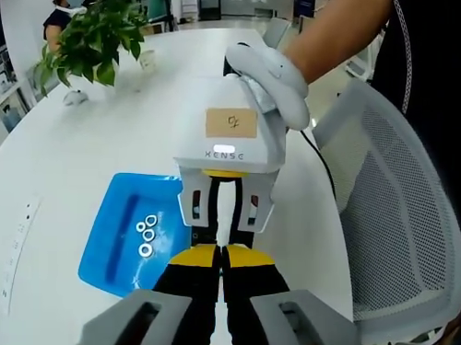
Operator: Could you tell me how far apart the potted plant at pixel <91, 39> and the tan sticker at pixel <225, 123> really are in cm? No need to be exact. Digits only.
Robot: 49
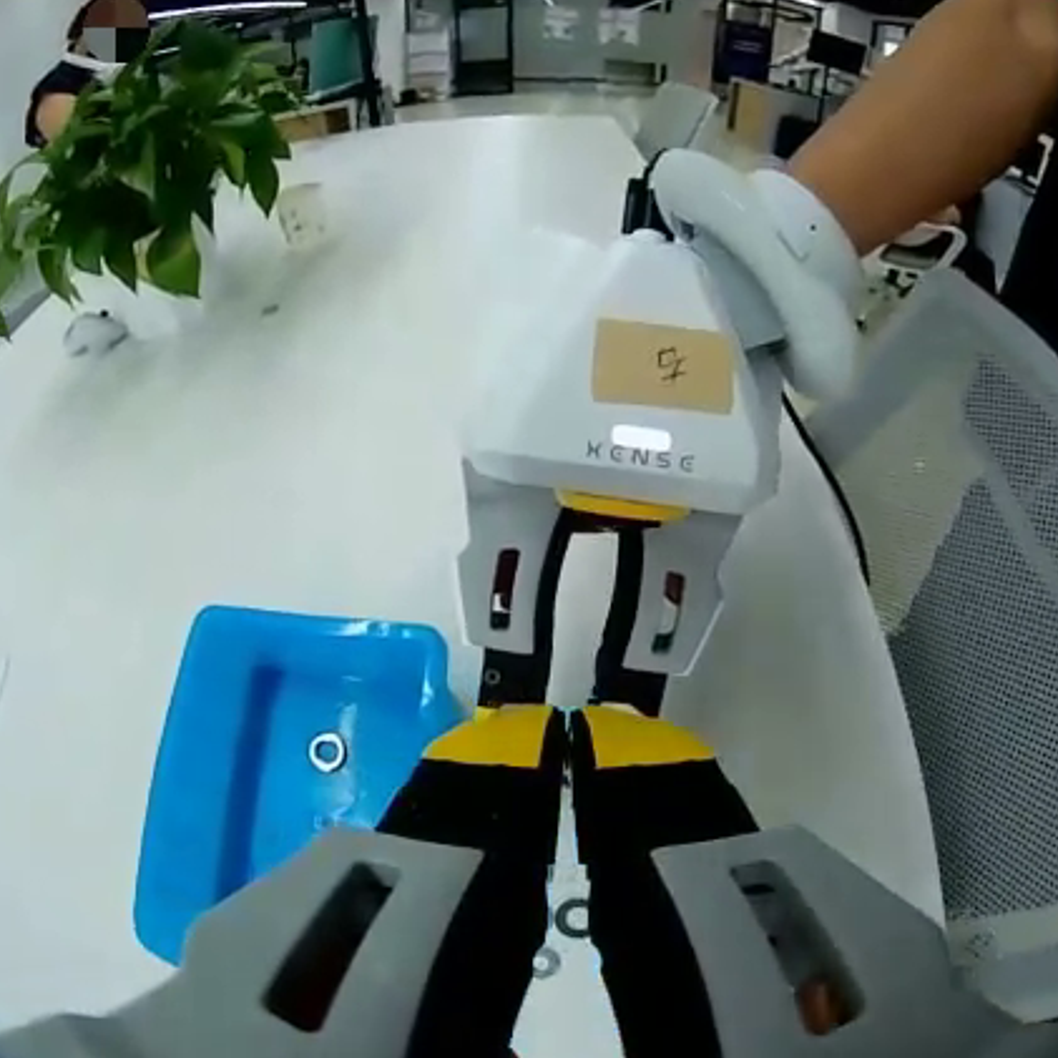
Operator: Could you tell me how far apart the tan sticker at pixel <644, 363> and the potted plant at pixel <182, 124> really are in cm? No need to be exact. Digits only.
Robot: 48
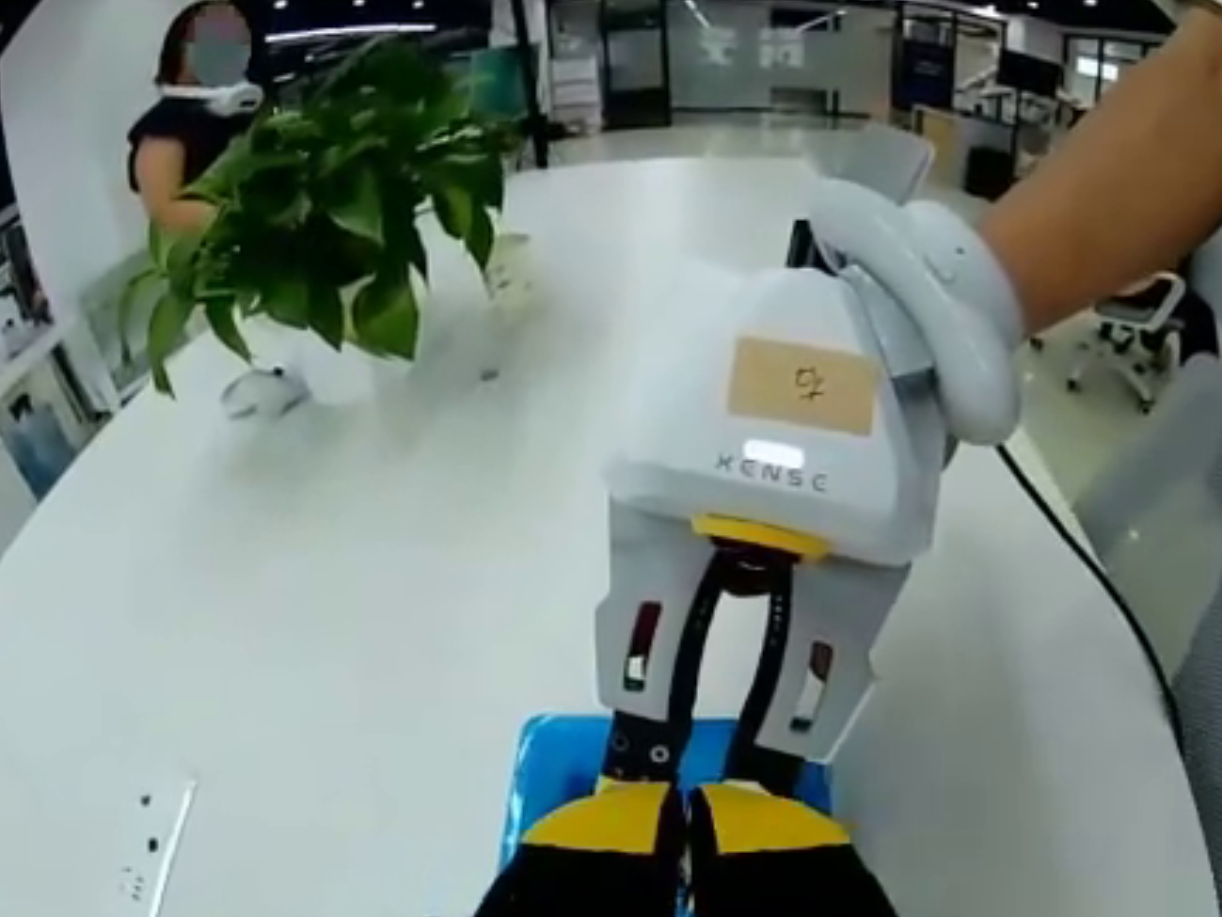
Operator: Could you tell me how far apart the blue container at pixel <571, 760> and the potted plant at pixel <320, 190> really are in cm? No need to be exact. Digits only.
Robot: 41
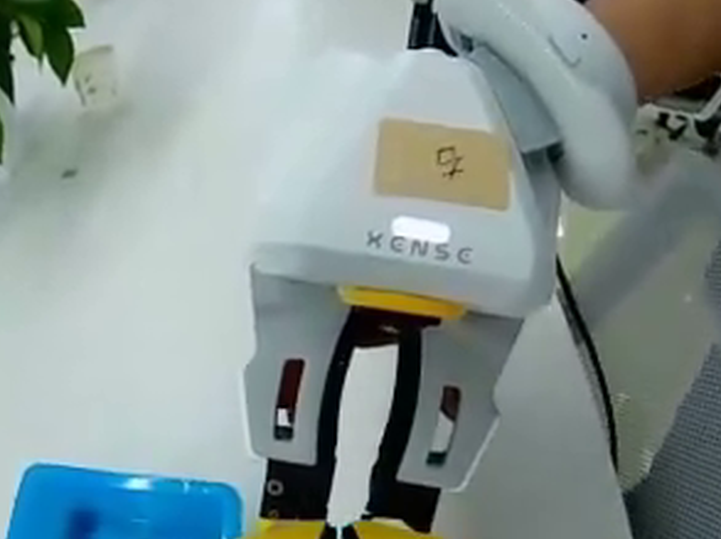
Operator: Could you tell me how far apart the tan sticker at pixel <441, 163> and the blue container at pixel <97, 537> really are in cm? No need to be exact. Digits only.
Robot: 28
